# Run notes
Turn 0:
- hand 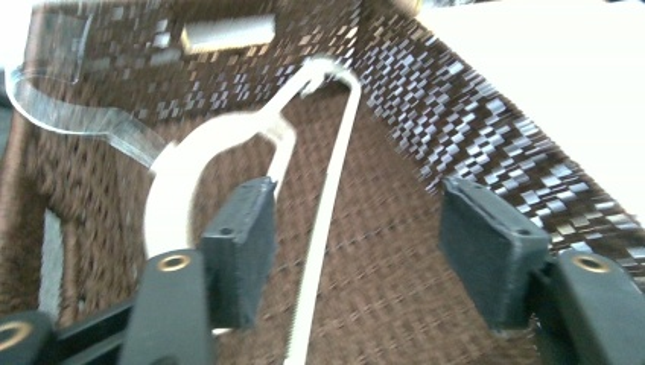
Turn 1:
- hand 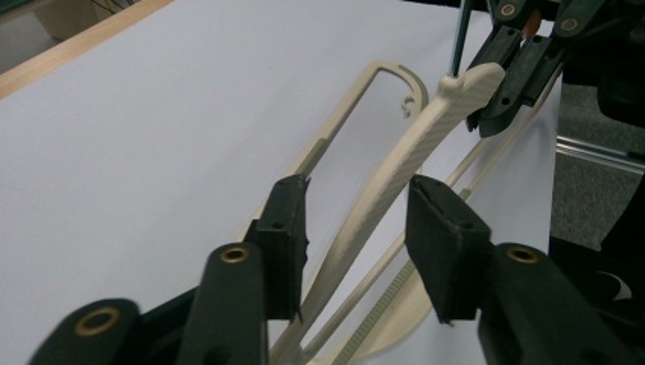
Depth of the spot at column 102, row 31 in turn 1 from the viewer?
45.7 centimeters
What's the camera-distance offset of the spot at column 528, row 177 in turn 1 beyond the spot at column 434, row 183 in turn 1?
15.0 centimeters
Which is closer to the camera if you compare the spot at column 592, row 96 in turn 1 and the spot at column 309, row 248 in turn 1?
The spot at column 309, row 248 in turn 1
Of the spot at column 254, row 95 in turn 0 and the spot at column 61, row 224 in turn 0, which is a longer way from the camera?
The spot at column 254, row 95 in turn 0
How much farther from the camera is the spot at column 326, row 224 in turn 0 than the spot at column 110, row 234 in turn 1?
4.5 centimeters
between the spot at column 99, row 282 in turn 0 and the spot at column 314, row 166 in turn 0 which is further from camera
The spot at column 314, row 166 in turn 0
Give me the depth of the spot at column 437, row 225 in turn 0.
27.9 centimeters
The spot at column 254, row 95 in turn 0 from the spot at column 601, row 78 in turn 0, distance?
46.5 centimeters
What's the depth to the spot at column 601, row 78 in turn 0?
44.6 centimeters
